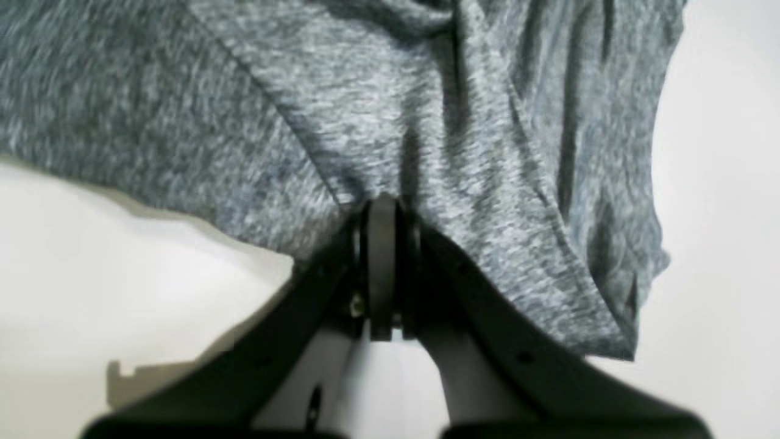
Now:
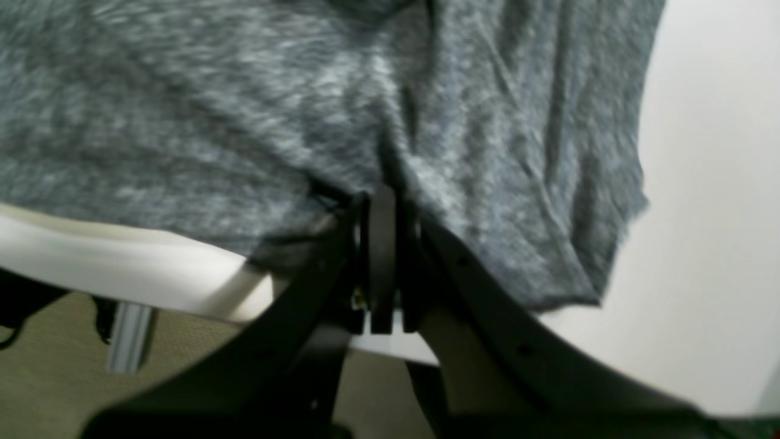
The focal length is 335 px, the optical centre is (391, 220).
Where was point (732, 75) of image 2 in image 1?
out of view
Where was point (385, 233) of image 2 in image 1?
moved
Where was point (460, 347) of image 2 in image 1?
on the gripper
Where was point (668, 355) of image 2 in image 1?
out of view
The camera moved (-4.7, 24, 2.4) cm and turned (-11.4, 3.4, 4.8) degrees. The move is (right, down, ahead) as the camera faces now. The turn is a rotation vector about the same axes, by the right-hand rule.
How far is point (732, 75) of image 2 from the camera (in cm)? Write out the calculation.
In image 1: out of view, so can't triangulate
Estimated depth ≈ 16.5 cm
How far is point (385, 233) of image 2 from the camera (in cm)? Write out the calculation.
In image 1: it moved, so can't triangulate
Estimated depth ≈ 9.5 cm
